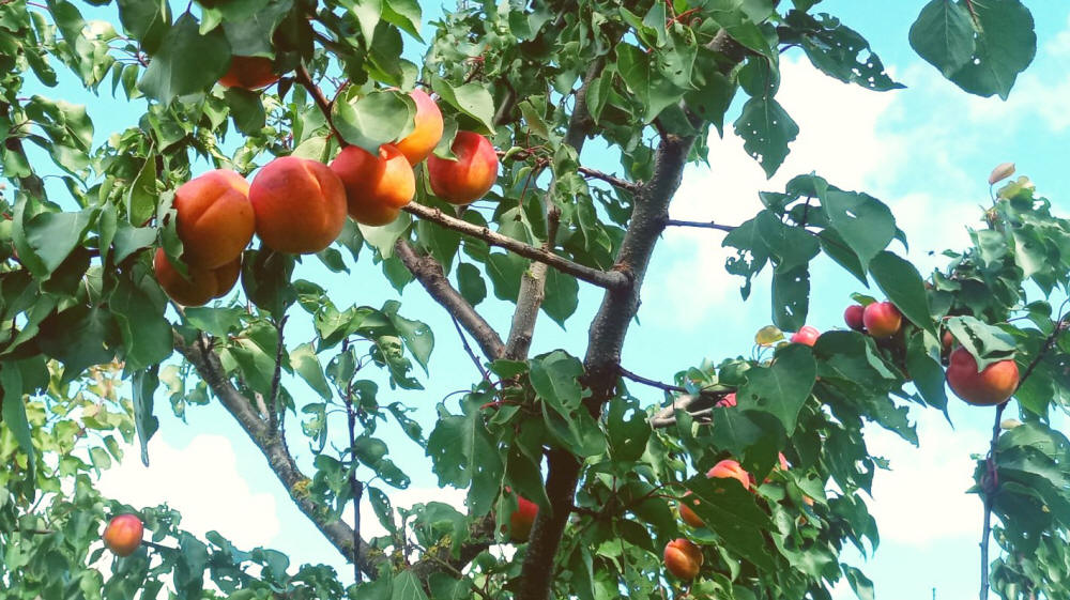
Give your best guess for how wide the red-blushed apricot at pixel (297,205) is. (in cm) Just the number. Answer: 5.2
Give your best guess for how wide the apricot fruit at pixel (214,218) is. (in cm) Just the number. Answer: 4.9
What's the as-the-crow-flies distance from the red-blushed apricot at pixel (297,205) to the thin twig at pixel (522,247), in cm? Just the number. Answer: 15.5
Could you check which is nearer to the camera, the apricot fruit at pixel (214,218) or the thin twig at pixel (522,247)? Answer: apricot fruit
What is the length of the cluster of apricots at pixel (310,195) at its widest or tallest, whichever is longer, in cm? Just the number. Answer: 18.0
